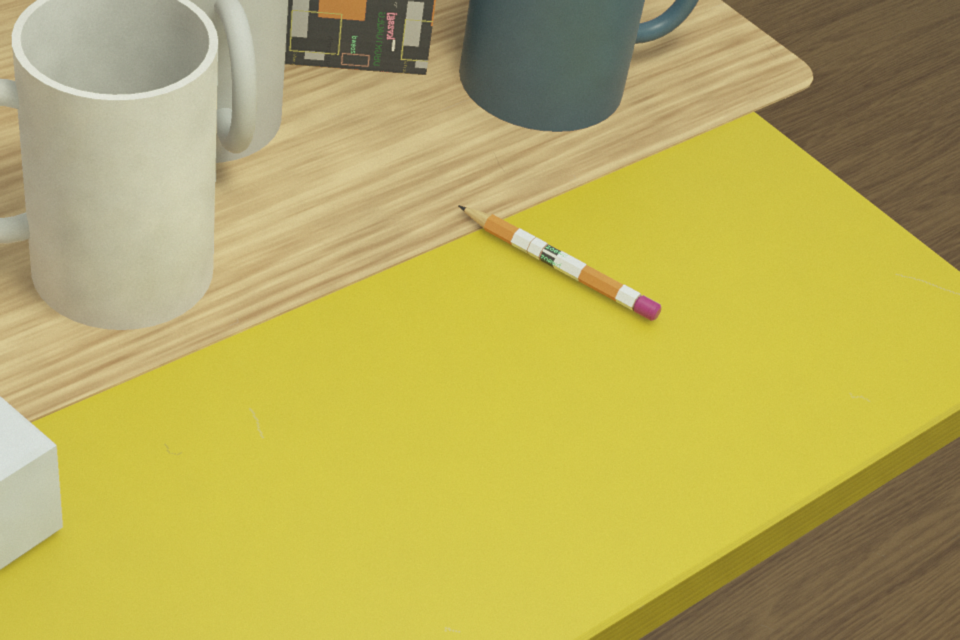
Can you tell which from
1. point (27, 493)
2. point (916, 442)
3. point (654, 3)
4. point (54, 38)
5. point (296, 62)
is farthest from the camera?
point (654, 3)

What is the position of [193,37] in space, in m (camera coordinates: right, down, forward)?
(-0.107, -0.106, 0.620)

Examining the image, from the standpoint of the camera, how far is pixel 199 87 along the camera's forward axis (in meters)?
0.588

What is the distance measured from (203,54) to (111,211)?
68 mm

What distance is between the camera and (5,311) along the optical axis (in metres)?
0.646

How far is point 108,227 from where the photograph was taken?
609 millimetres

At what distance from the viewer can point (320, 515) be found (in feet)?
1.957

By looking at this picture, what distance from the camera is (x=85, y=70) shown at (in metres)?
0.639

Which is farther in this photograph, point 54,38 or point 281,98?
point 281,98

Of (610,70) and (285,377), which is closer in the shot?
(285,377)

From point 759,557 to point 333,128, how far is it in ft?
0.901

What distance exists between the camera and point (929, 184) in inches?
79.14

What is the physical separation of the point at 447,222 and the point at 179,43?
0.147m

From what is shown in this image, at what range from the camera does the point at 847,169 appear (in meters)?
2.011

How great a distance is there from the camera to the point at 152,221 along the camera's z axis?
0.613 meters

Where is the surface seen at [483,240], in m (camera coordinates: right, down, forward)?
(0.002, -0.034, 0.714)

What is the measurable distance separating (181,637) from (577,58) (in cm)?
32.7
